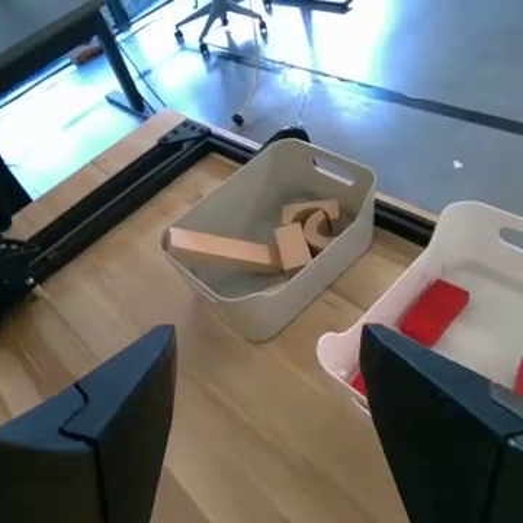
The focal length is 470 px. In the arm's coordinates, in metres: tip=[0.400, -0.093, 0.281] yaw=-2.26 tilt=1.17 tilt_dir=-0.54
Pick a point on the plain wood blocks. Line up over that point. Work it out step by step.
Plain wood blocks: at (224, 252)
Spot straight below the gripper: below the image
Offset right in the image ≈ -0.096 m
Offset up in the image ≈ 0.289 m
Image right, in the arm's axes = (cos(yaw), sin(yaw)) = (cos(-2.26), sin(-2.26)) = (-0.636, -0.772)
Image up, in the arm's axes = (-sin(yaw), cos(yaw)) = (0.772, -0.636)
Move = offset right · image right + offset up · image up = -0.096 · (-0.636, -0.772) + 0.289 · (0.772, -0.636) = (0.284, -0.110) m
Target = tip + move = (0.400, -0.093) + (0.284, -0.110) = (0.684, -0.203) m
Distance to move = √(0.284² + (-0.110)²) = 0.305 m
Lined up before moving (within 0.02 m)? 0.305 ≥ 0.02, so no
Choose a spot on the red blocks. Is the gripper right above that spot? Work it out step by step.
Red blocks: at (435, 311)
Spot straight below the gripper: below the image
Offset right in the image ≈ 0.086 m
Offset up in the image ≈ 0.199 m
Image right, in the arm's axes = (cos(yaw), sin(yaw)) = (cos(-2.26), sin(-2.26)) = (-0.636, -0.772)
Image up, in the arm's axes = (-sin(yaw), cos(yaw)) = (0.772, -0.636)
Move = offset right · image right + offset up · image up = 0.086 · (-0.636, -0.772) + 0.199 · (0.772, -0.636) = (0.099, -0.193) m
Target = tip + move = (0.400, -0.093) + (0.099, -0.193) = (0.499, -0.286) m
Distance to move = √(0.099² + (-0.193)²) = 0.217 m
Lined up (within 0.02 m)? 0.217 ≥ 0.02, so no
